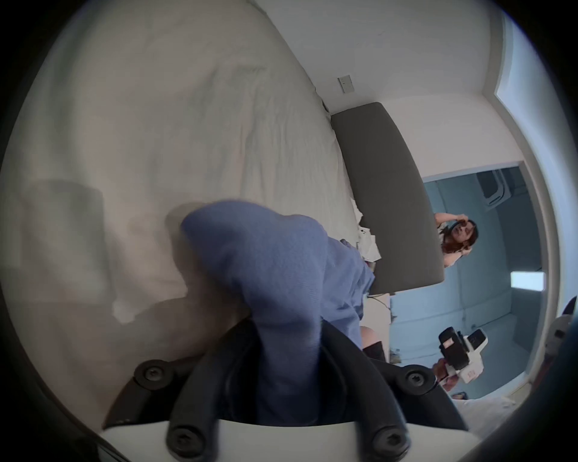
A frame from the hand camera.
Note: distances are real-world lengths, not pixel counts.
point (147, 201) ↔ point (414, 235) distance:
111 cm
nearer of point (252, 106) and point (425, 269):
point (252, 106)
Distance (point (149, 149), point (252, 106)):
14 cm
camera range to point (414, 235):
84 cm
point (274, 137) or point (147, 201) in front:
point (147, 201)
